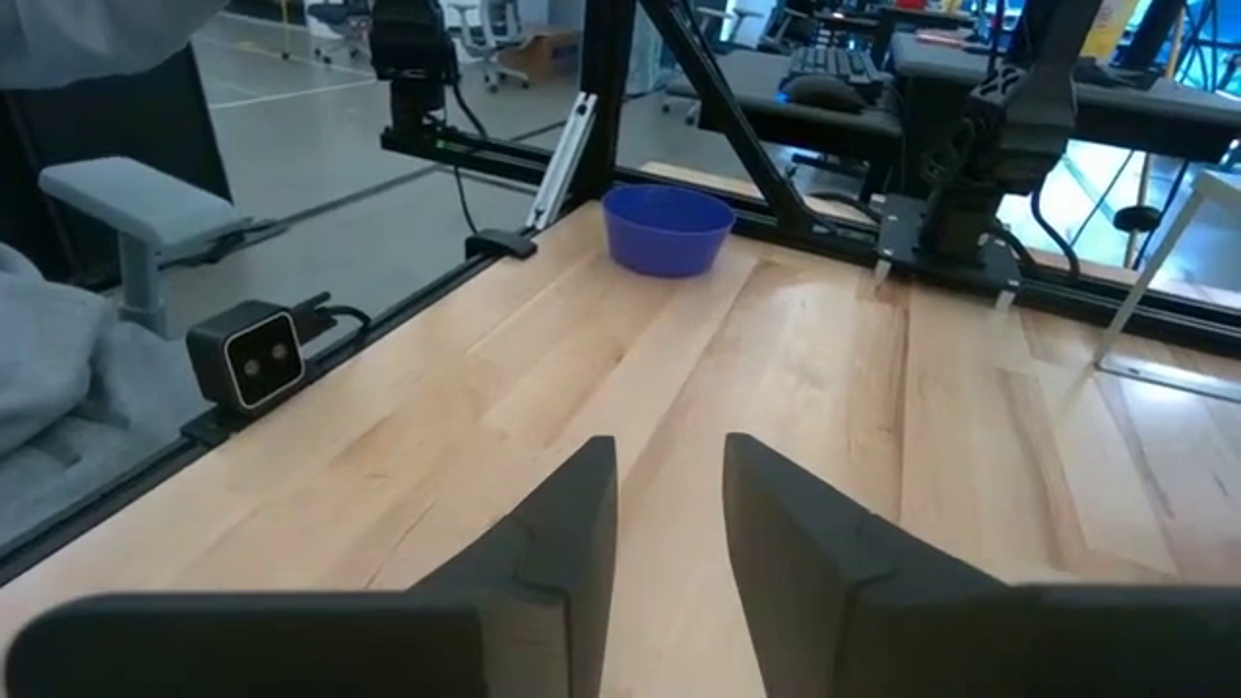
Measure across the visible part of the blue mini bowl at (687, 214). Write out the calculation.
True span: about 10.4 cm
Edges: (607, 230), (730, 230)
Span in pixels = 730 - 607 = 123 px
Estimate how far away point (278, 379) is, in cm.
34.8
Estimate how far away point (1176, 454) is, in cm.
40.4
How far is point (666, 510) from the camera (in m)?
0.320
